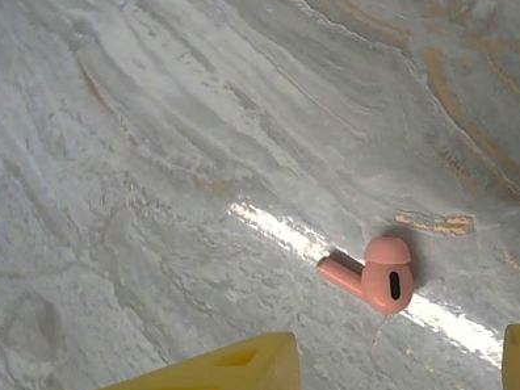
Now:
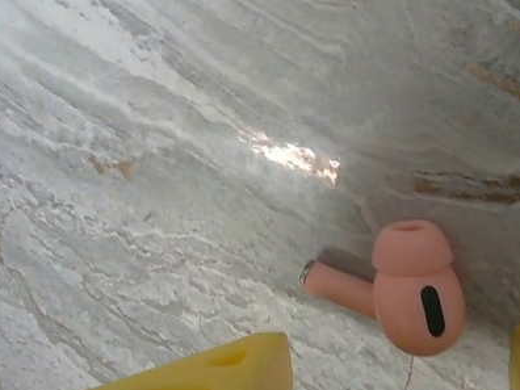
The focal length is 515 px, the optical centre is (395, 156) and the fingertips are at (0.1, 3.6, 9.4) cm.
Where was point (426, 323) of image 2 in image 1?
[389, 292]
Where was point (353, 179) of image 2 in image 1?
[359, 209]
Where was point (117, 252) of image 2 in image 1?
[193, 242]
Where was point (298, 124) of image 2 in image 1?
[333, 173]
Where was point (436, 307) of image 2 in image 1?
[396, 284]
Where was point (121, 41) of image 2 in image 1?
[236, 110]
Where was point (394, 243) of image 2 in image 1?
[378, 246]
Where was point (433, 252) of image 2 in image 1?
[400, 255]
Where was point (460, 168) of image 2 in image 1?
[421, 210]
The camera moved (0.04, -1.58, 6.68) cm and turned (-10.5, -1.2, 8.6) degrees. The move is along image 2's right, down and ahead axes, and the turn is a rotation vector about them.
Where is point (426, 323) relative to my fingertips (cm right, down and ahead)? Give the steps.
Match in image 1: (389, 292)
Lens distortion: small
Corrected for the turn = (389, 292) rotated by (10.5, 1.2, -8.6) degrees = (413, 194)
Parallax in y = 194 - 323 = -129 px
Pixels from centre = 194 - 156 = 38 px
Depth = (focal length × move down - pixels from centre × move ahead) / parallax = (515 × (-1.58) - 38 × 6.68) / (-129) = (-813.7 - 253.84) / (-129) = -1067.54 / (-129) = 8.3 cm
Right of the camera = (x - centre x) × depth / focal length = (426 - 395) × 8.3 / 515 = 0.5 cm
Down from the camera = (y - centre y) × depth / focal length = (323 - 156) × 8.3 / 515 = 2.7 cm
From the fingertips = (right, down, depth) - fingertips = (0.5, 2.7, 8.3) - (0.1, 3.6, 9.4) = (0.4, -0.9, -1.1) cm
Between the fingers? maybe
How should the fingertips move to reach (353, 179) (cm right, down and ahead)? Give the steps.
Match in image 1: (359, 209)
Lens distortion: small
Corrected for the turn = (359, 209) rotated by (10.5, 1.2, -8.6) degrees = (371, 119)
Parallax in y = 119 - 179 = -60 px
Pixels from centre = 119 - 156 = -37 px
Depth = (focal length × move down - pixels from centre × move ahead) / parallax = (515 × (-1.58) - (-37) × 6.68) / (-60) = (-813.7 - (-247.16)) / (-60) = -566.54 / (-60) = 9.4 cm
Right of the camera = (x - centre x) × depth / focal length = (353 - 395) × 9.4 / 515 = -0.8 cm
Down from the camera = (y - centre y) × depth / focal length = (179 - 156) × 9.4 / 515 = 0.4 cm
From the fingertips = (right, down, depth) - fingertips = (-0.8, 0.4, 9.4) - (0.1, 3.6, 9.4) = (-0.9, -3.2, 0.0) cm
Between the fingers? no
